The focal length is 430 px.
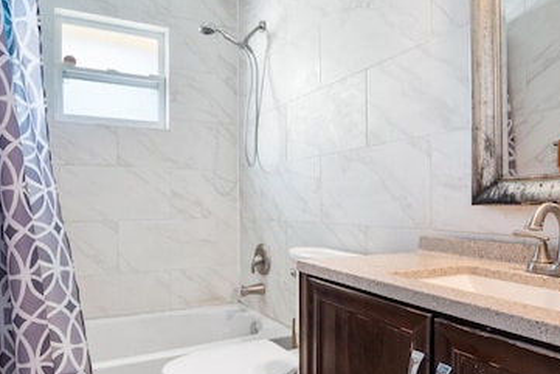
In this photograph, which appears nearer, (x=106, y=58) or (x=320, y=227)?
(x=320, y=227)

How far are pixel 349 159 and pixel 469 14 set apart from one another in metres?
0.68

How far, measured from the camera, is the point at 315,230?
1987mm

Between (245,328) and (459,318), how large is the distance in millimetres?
1893

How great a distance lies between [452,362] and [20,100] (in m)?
1.64

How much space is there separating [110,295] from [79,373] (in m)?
0.79

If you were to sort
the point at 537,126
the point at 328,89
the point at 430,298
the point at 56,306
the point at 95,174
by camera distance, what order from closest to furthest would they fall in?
the point at 430,298
the point at 537,126
the point at 56,306
the point at 328,89
the point at 95,174

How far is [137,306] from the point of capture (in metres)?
2.39

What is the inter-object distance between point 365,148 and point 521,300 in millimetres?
843

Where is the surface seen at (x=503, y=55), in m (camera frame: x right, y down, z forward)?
(0.62, -0.37, 1.24)

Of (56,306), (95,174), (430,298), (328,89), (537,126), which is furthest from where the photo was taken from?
(95,174)

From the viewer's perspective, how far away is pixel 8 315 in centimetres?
152

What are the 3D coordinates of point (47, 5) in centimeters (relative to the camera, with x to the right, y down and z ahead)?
(-124, -96, 225)

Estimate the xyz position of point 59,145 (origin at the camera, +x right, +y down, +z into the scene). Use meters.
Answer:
(-1.19, -0.22, 2.26)

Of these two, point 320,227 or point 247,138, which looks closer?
point 320,227

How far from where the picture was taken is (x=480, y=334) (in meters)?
0.72

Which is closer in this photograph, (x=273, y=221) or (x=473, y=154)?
(x=473, y=154)

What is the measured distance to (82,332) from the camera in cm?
161

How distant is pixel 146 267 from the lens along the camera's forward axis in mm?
2431

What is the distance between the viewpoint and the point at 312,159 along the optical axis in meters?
2.02

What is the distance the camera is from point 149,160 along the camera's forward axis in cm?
248

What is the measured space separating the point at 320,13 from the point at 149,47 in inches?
45.1

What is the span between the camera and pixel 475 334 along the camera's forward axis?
0.72 meters
